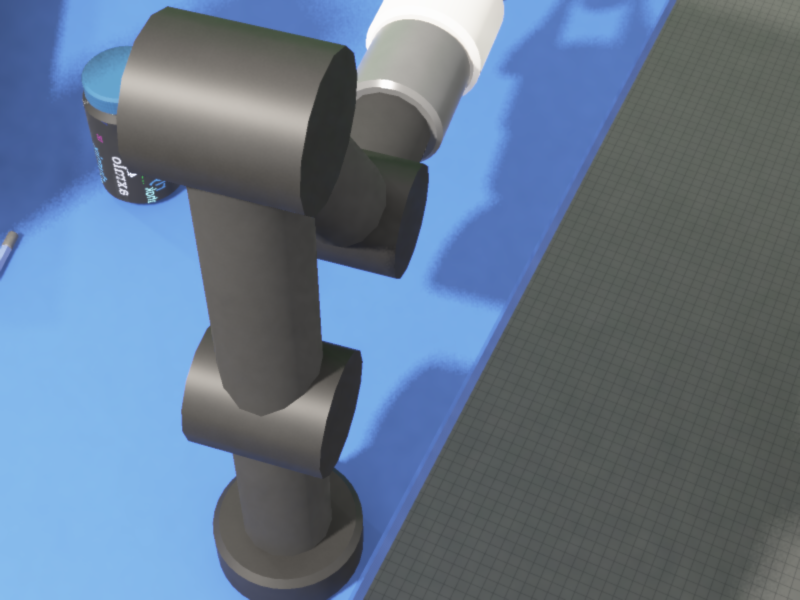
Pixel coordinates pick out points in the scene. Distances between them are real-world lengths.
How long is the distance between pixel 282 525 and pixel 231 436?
9.8 centimetres

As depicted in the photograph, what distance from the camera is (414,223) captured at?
0.740 metres

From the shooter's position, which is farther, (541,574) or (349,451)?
(541,574)

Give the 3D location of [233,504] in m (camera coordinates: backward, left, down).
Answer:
(-0.769, 0.098, 0.120)

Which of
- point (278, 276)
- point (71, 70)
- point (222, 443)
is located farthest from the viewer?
point (71, 70)

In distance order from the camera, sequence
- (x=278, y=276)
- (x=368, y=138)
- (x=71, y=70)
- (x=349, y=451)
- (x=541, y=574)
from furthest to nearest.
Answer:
(x=541, y=574)
(x=71, y=70)
(x=349, y=451)
(x=368, y=138)
(x=278, y=276)

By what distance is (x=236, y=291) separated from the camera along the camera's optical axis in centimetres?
55.7

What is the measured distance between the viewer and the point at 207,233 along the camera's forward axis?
1.754 feet

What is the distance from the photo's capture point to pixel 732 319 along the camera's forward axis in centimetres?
181.7

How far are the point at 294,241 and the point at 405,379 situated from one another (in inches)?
13.33

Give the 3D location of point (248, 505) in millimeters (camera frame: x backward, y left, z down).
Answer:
(-717, 83, 112)

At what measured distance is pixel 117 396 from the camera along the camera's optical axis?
856mm

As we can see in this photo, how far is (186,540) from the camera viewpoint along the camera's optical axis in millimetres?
793

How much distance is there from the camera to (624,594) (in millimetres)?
1562

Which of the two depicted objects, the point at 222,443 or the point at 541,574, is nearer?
the point at 222,443

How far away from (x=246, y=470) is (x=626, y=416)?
3.612 ft

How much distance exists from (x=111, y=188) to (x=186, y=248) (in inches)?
2.88

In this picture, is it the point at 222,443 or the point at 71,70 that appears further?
the point at 71,70

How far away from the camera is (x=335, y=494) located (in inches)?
30.46

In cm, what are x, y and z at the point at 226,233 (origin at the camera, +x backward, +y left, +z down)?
(-52.7, 7.0, -2.7)

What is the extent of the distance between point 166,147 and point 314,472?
218 millimetres

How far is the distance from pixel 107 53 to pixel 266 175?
1.531 feet

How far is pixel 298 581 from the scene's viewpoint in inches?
29.16
